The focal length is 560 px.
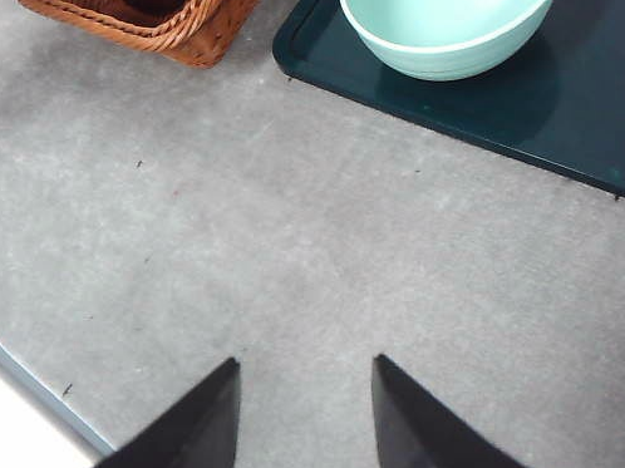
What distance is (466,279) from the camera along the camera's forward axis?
0.977 feet

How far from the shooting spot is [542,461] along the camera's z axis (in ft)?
0.837

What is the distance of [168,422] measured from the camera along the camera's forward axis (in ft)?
0.302

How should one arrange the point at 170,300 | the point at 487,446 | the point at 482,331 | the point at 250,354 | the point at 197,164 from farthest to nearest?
1. the point at 197,164
2. the point at 170,300
3. the point at 250,354
4. the point at 482,331
5. the point at 487,446

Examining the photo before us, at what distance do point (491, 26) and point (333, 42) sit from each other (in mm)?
103

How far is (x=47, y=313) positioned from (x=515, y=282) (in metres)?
0.293

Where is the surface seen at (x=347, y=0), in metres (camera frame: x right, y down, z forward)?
(0.019, -0.129, 0.316)

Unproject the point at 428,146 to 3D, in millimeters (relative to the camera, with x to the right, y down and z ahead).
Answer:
(69, -52, 336)

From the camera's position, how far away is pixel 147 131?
16.24 inches

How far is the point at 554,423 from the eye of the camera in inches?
10.21

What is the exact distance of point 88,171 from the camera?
0.415 metres

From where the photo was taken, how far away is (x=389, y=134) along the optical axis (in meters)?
0.348

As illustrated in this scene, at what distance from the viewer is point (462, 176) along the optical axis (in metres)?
0.322

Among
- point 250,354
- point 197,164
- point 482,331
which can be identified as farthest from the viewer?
point 197,164

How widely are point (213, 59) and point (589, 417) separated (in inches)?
12.82

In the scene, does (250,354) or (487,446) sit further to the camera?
(250,354)

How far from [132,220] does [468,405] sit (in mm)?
244

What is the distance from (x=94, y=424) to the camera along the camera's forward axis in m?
0.330

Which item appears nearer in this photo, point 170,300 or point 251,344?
point 251,344

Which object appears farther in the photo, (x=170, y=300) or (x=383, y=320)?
(x=170, y=300)

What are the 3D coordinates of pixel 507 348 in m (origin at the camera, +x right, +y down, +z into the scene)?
(0.095, 0.056, 0.278)

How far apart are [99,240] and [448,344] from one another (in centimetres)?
24.1

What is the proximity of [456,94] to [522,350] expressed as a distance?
156 millimetres
